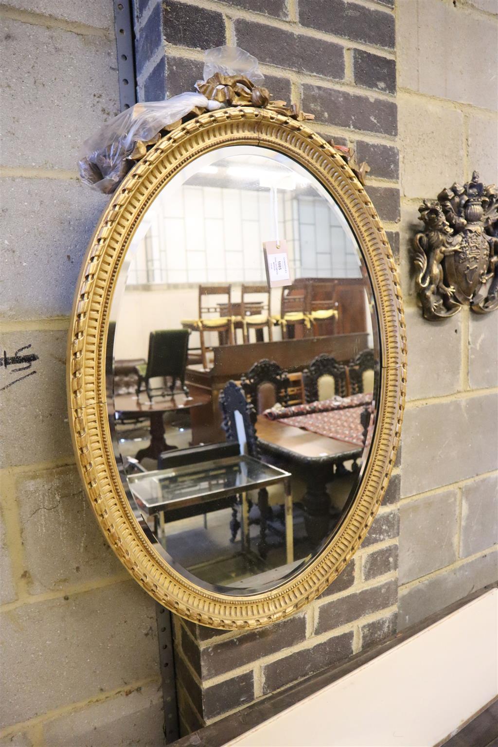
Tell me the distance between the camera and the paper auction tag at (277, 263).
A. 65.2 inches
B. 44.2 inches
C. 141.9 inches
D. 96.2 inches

B. 44.2 inches

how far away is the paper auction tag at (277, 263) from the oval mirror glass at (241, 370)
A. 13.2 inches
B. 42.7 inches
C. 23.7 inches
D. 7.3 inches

D. 7.3 inches

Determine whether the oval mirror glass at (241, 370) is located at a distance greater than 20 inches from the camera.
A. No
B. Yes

B. Yes

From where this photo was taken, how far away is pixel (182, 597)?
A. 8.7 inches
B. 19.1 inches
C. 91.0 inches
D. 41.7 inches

D. 41.7 inches

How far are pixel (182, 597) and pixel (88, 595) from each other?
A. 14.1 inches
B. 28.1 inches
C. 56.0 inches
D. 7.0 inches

D. 7.0 inches

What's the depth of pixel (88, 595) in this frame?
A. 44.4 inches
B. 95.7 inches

A. 44.4 inches

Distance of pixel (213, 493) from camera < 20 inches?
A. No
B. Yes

A. No

